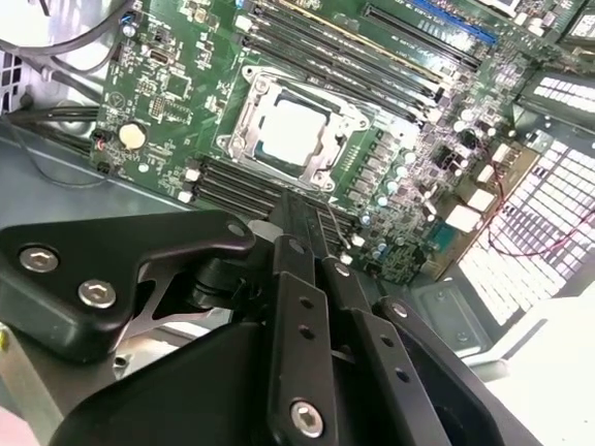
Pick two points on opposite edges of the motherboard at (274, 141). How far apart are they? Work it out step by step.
Real size ~ 32.7 cm
Edges: (95, 141), (514, 141)
Size in pixels = 514 - 95 = 419 px
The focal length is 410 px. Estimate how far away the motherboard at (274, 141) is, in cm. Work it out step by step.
Depth = focal length * real size / size in pixels = 410 * 32.7 / 419 = 32.0 cm
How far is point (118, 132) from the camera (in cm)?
32.4
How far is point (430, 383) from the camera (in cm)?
10.3
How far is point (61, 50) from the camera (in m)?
0.234
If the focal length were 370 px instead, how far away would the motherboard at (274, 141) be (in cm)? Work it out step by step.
Depth = focal length * real size / size in pixels = 370 * 32.7 / 419 = 28.9 cm
